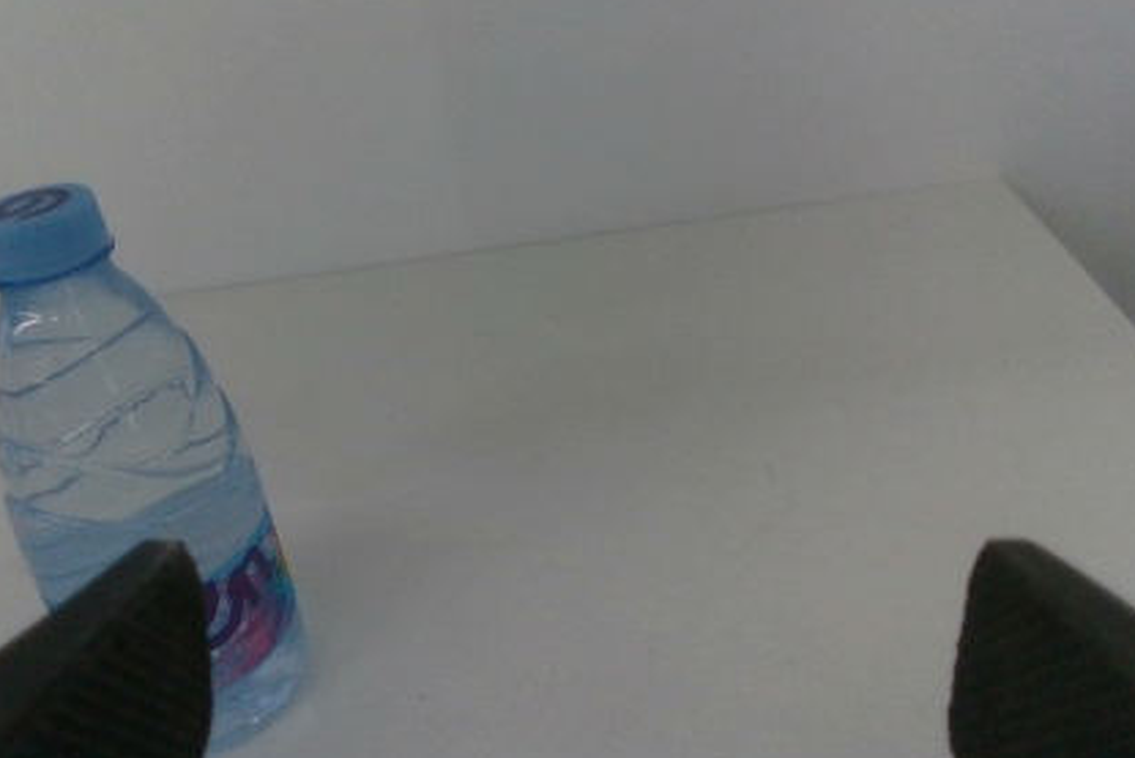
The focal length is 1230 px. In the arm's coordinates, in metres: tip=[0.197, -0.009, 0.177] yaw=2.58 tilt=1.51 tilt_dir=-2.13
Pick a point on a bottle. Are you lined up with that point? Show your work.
Bottle: at (124, 463)
Spot straight below the gripper: below the picture
Offset right in the picture ≈ -0.119 m
Offset up in the picture ≈ 0.177 m
Picture right, in the arm's axes = (cos(yaw), sin(yaw)) = (cos(2.58), sin(2.58)) = (-0.846, 0.533)
Picture up, in the arm's axes = (-sin(yaw), cos(yaw)) = (-0.533, -0.846)
Move = offset right × picture right + offset up × picture up = -0.119 × (-0.846, 0.533) + 0.177 × (-0.533, -0.846) = (0.006, -0.213) m
Goal = tip + move = (0.197, -0.009) + (0.006, -0.213) = (0.203, -0.222) m
Distance to move = √(0.006² + (-0.213)²) = 0.213 m
Lined up (within 0.02 m)? 0.213 ≥ 0.02, so no
